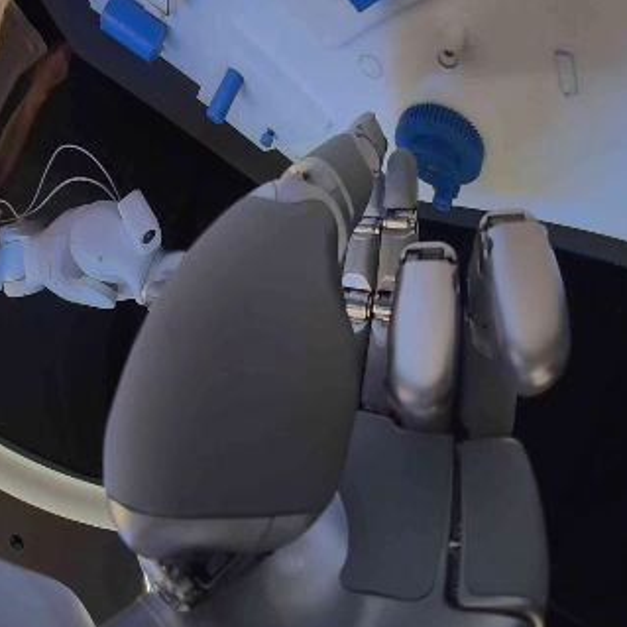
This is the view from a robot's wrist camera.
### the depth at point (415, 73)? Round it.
Around 11 cm

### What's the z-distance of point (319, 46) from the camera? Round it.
Around 13 cm

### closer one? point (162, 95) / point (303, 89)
Point (303, 89)

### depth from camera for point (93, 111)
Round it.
Around 47 cm

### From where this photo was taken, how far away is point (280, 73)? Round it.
Around 17 cm

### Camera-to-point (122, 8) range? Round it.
Around 12 cm

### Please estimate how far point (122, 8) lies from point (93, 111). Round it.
Around 60 cm

